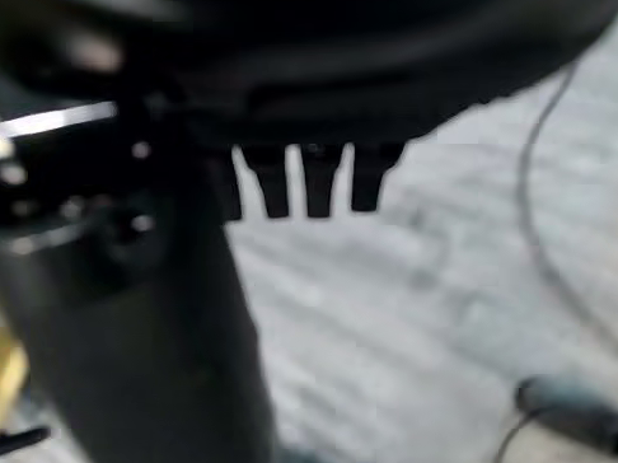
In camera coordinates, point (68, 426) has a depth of 0.062 m.
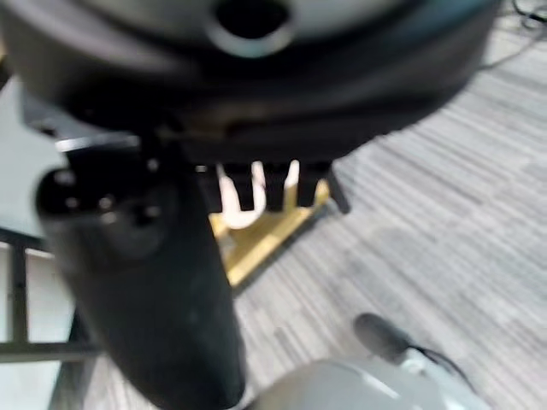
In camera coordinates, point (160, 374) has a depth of 0.063 m.
